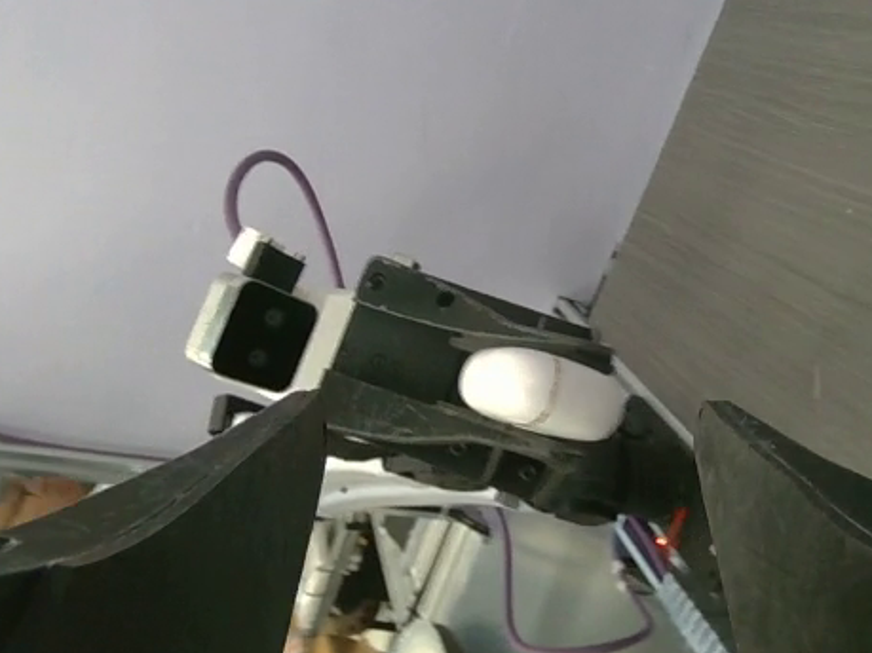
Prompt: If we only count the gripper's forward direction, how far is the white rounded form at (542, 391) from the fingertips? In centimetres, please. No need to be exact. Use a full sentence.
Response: The along-axis distance from the fingertips to the white rounded form at (542, 391) works out to 4 centimetres.

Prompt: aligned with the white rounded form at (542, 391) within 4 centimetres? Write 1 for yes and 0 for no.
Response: 0

